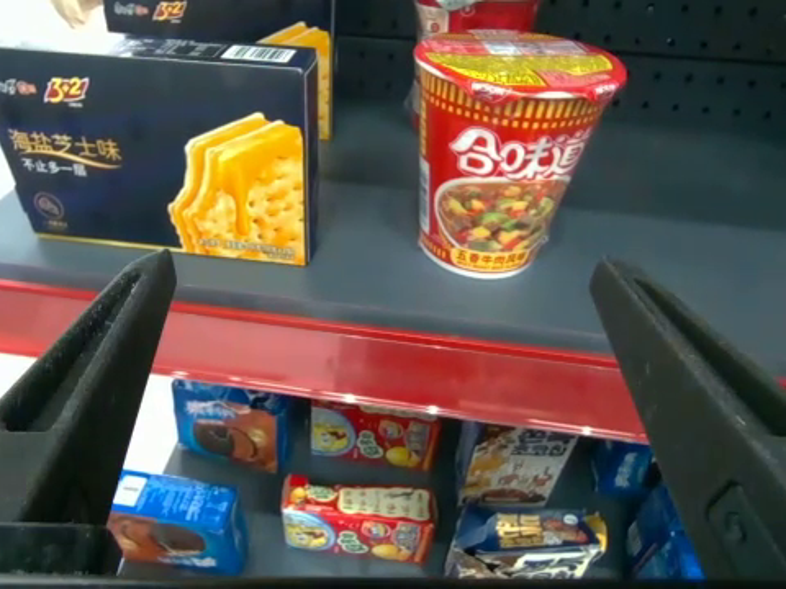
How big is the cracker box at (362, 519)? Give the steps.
Physical span ≈ 17.3 cm
Edge pixels: (282, 510), (432, 527)
Apparent span = √((432 - 282)² + (527 - 510)²) = 151 px
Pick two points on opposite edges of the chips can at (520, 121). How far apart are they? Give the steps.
Physical span ≈ 13.5 cm
Edge pixels: (520, 33), (520, 269)
Apparent span = 269 - 33 = 236 px
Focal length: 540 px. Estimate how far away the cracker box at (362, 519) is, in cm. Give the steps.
Depth = focal length × physical span / apparent span = 540 × 17.3 / 151 = 61.9 cm
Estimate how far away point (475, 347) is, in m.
0.293
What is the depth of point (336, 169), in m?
0.431
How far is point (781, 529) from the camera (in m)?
0.070
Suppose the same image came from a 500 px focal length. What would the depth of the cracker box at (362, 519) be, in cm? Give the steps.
Depth = focal length × physical span / apparent span = 500 × 17.3 / 151 = 57.3 cm
